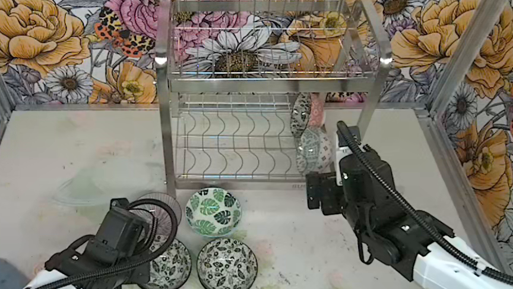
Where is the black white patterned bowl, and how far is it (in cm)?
(226, 267), 90.5 cm
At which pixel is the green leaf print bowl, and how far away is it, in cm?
(209, 212), 100.6 cm
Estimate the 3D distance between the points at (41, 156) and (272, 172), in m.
0.569
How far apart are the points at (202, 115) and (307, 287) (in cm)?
48.9
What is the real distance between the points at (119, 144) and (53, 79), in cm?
25.8
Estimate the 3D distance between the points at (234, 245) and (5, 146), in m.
0.644
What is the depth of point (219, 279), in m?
0.890
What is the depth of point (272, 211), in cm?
103.2
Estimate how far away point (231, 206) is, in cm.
99.3
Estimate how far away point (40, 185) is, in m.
1.059
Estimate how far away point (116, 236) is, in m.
0.658
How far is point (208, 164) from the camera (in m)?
1.058
